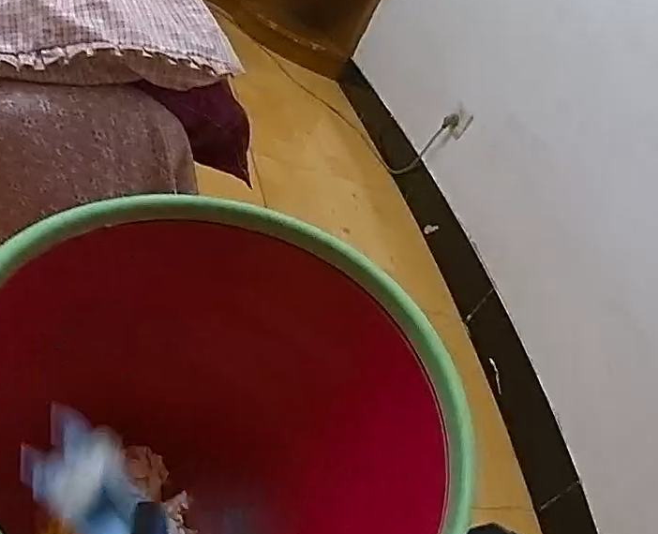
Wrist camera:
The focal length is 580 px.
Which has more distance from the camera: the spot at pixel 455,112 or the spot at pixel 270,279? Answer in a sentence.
It would be the spot at pixel 455,112.
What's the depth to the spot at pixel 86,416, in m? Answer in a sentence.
The depth is 0.35 m.
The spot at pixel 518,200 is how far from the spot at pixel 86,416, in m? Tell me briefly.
Roughly 1.20 m.
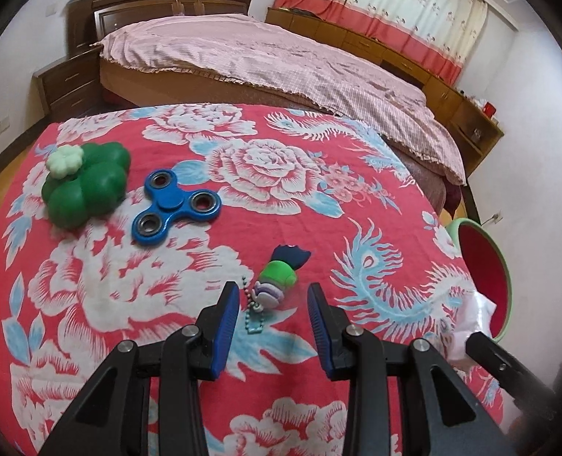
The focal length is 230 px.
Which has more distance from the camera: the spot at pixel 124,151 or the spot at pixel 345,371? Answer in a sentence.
It would be the spot at pixel 124,151.
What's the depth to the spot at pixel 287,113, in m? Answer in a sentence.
The depth is 0.30 m.
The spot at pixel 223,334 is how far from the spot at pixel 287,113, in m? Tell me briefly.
Roughly 0.31 m.
